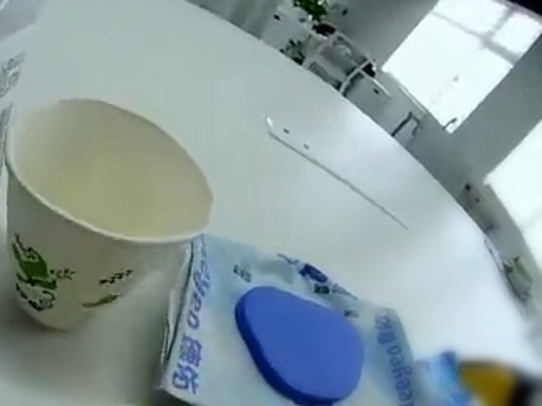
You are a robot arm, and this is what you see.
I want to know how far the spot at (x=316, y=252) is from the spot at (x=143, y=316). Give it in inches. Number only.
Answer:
7.1
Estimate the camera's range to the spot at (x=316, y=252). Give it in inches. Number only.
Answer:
12.1
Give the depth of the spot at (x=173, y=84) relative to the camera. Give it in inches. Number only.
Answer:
14.5
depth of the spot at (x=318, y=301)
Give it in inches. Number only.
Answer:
10.1
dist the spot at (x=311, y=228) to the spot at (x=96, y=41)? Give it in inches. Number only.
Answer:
12.3
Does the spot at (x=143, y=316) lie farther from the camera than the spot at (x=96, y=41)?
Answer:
No
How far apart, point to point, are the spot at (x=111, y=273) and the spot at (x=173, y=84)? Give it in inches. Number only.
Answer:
12.3
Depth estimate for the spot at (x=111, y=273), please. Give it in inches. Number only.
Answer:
3.9
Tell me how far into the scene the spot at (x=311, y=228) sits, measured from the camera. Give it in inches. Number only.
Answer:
13.0
